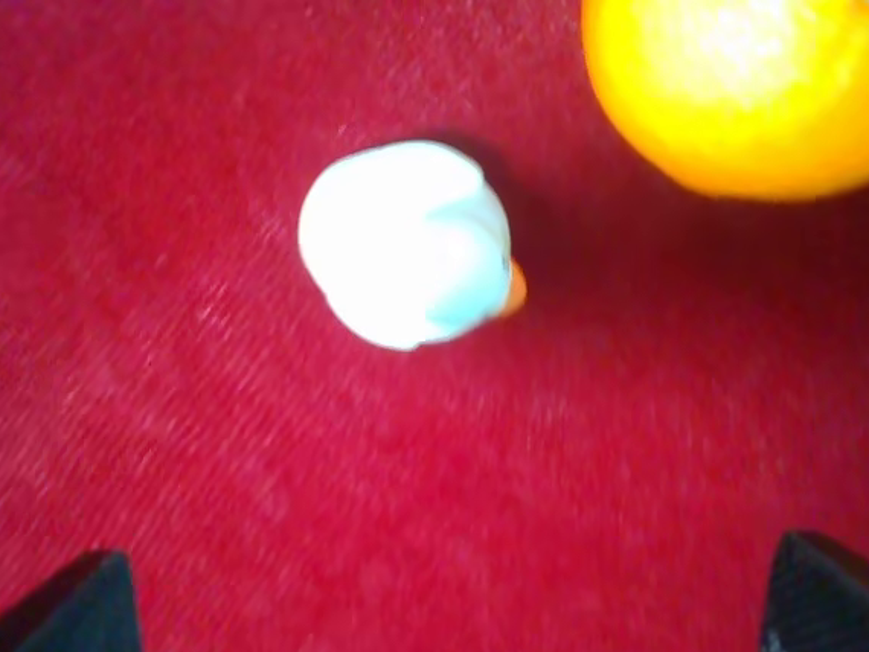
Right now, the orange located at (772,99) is 0.10 metres from the gripper tips.
